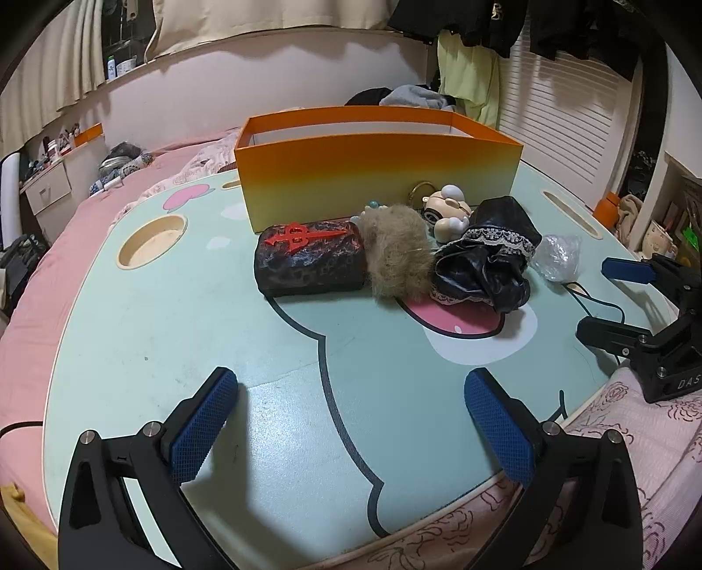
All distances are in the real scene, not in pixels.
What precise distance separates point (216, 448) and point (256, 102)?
4.870 feet

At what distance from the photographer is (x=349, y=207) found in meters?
0.196

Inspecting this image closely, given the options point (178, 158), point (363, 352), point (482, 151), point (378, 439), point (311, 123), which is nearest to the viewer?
point (378, 439)

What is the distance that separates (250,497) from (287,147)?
186 mm

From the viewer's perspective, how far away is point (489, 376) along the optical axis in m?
0.096

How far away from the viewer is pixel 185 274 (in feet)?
0.535

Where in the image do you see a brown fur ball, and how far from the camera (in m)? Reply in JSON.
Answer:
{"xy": [397, 254], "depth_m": 0.126}

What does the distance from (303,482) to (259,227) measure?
0.168 meters

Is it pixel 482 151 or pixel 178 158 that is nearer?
pixel 482 151

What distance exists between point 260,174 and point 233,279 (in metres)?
0.071

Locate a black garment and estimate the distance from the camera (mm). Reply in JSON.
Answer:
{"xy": [487, 254], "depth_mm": 124}

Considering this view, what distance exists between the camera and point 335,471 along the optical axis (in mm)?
88

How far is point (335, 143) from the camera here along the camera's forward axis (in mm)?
154

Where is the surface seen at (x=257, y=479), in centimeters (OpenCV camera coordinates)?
(-3.6, 7.3, 8.4)

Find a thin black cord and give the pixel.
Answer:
[608, 304]

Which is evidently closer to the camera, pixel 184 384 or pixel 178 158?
pixel 184 384

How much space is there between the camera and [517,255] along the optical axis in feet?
0.406

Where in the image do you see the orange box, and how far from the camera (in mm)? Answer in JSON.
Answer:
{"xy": [377, 176], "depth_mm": 180}

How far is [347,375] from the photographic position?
0.384 ft

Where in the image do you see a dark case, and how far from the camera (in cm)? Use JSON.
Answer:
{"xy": [309, 259], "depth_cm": 13.4}

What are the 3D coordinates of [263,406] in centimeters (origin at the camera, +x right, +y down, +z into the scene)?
(-3.7, 4.9, 10.6)

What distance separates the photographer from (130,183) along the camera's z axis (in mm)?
797

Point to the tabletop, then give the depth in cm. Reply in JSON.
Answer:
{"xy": [176, 342], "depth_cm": 12.6}
